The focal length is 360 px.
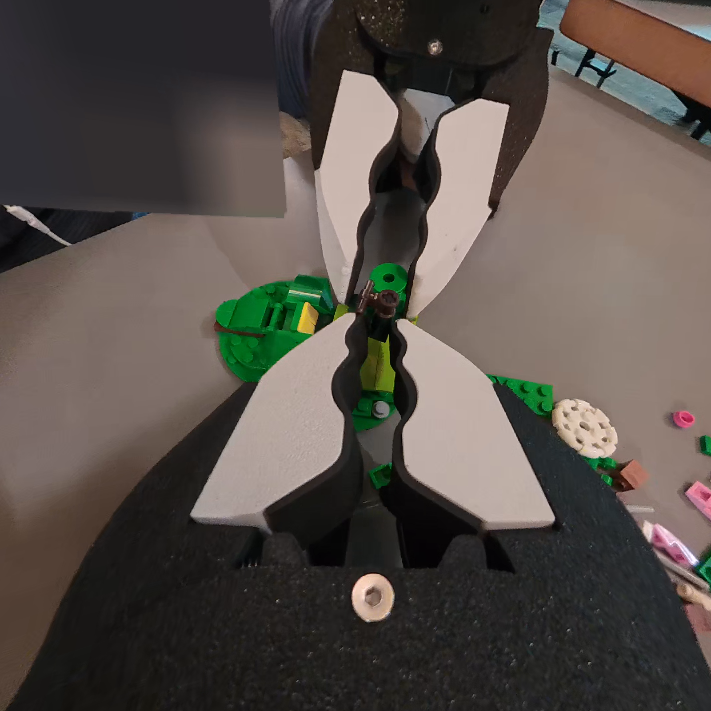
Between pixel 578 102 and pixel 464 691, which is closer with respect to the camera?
pixel 464 691

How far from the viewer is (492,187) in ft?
0.459

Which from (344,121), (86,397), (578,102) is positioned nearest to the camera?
(344,121)

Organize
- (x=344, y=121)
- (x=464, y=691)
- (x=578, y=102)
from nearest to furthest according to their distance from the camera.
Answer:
(x=464, y=691)
(x=344, y=121)
(x=578, y=102)

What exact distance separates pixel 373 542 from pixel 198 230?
0.196 metres

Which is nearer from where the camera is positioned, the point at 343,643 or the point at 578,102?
the point at 343,643

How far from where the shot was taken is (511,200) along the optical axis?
23.2cm

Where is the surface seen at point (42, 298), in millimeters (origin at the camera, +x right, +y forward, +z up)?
(-162, 198, 30)

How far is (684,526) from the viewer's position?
0.139 metres

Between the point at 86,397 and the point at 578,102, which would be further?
the point at 578,102

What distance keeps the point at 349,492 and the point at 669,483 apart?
0.155 metres

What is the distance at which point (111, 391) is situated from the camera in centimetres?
17.3

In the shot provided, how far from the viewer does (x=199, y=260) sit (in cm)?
20.9

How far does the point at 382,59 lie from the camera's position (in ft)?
0.484

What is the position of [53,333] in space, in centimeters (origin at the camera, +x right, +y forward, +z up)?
(-14.9, 18.8, 1.1)

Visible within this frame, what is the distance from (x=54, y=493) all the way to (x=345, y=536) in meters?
0.117

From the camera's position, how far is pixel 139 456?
158 millimetres

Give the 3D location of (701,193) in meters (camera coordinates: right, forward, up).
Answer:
(0.243, 0.234, 0.114)

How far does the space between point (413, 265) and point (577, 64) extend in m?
0.498

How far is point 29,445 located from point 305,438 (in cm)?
15.2

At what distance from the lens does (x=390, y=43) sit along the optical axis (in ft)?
0.449

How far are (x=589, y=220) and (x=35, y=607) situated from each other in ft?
1.082

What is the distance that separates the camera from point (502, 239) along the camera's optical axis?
0.706ft
